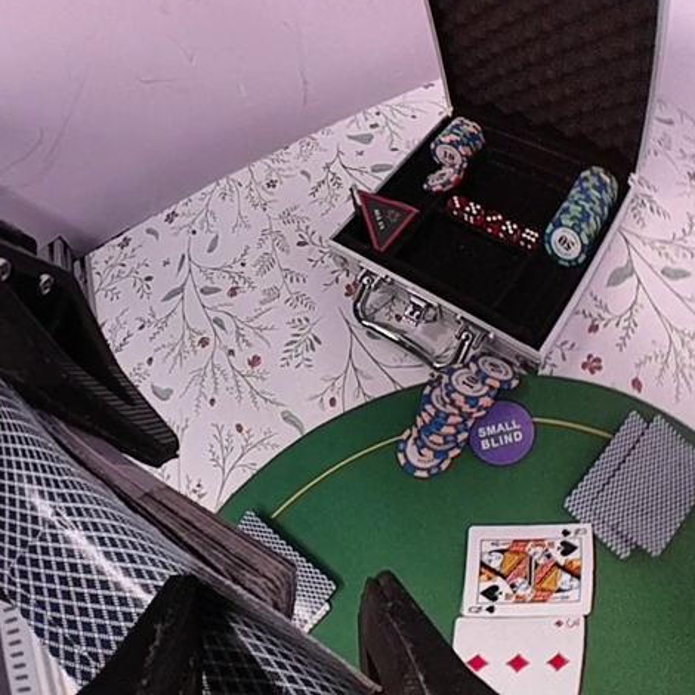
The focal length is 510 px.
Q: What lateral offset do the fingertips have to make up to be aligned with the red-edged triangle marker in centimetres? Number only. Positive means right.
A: 9.9
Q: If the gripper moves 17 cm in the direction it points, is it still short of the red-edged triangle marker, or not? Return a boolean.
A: true
